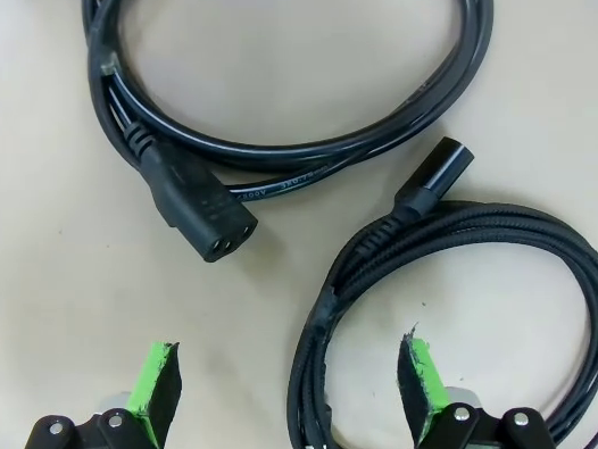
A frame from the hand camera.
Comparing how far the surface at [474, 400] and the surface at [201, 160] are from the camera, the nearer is the surface at [474, 400].
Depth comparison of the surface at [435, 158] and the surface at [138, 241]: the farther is the surface at [138, 241].
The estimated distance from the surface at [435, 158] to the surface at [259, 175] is 6.7 centimetres.
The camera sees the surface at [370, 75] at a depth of 15.2 centimetres.
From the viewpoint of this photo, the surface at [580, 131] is 15.1 centimetres away.
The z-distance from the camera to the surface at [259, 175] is 15.8 centimetres.
